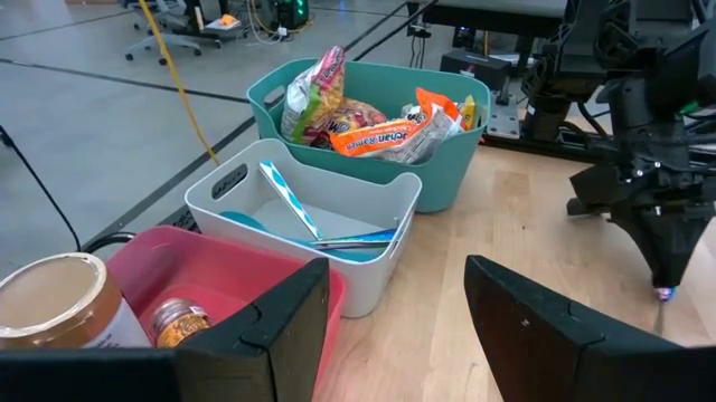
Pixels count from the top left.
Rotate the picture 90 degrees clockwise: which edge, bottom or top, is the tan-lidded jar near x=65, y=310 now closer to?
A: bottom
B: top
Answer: B
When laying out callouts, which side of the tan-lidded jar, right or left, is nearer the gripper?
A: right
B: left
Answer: A
